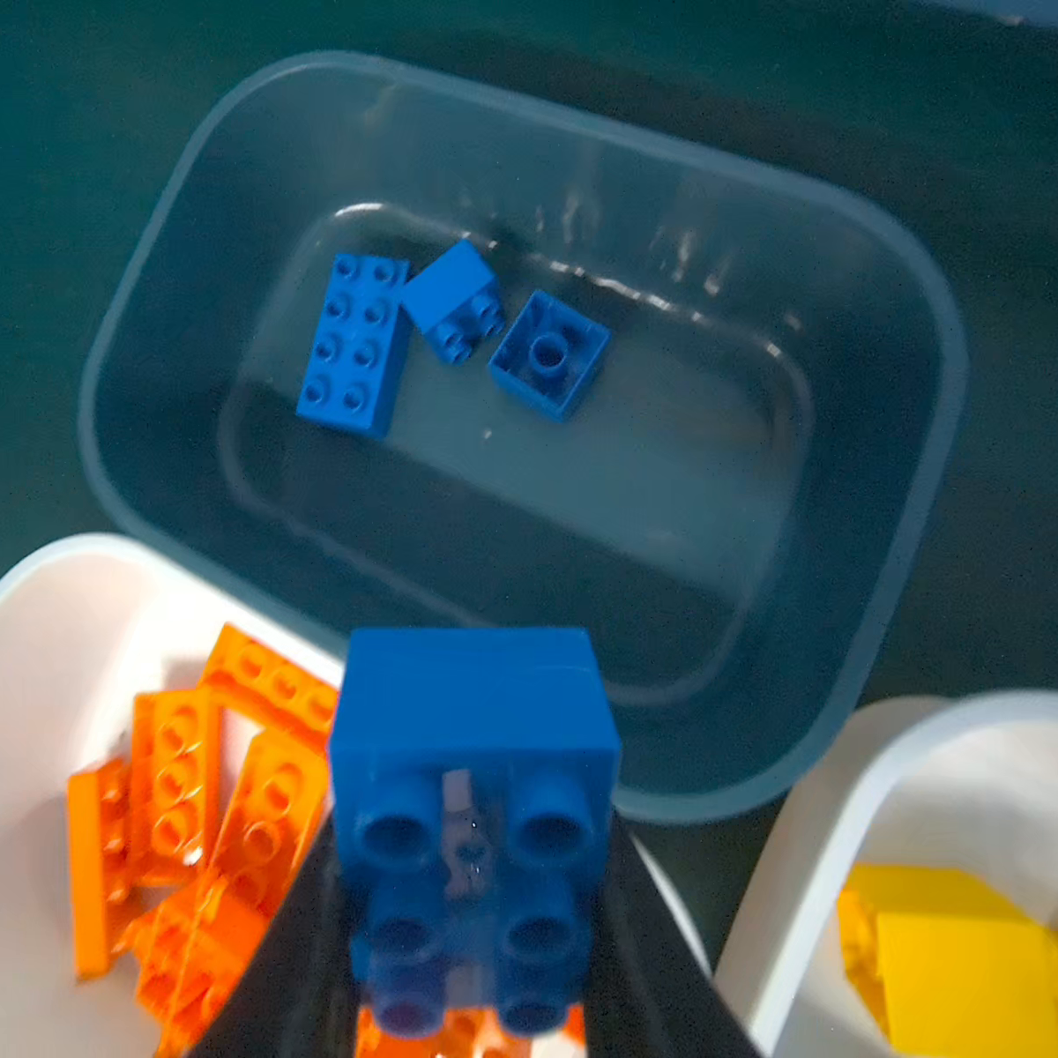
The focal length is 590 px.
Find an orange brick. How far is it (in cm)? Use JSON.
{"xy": [176, 718], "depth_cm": 23.1}
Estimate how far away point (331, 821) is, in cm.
8.4
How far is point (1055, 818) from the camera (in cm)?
17.8
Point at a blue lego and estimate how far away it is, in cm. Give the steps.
Position in the image: (353, 376)
Edge pixels: (340, 428), (381, 258)
Span in pixels = √((381 - 340)² + (428 - 258)²) = 175 px
True span ≈ 6.3 cm
Depth = focal length × true span / span in pixels = 590 × 6.3 / 175 = 21.2 cm
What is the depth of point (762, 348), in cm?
21.2
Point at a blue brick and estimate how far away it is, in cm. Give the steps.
Position in the image: (452, 302)
Edge pixels: (421, 332), (494, 274)
Span in pixels = √((494 - 421)² + (332 - 274)²) = 93 px
True span ≈ 3.2 cm
Depth = focal length × true span / span in pixels = 590 × 3.2 / 93 = 20.3 cm
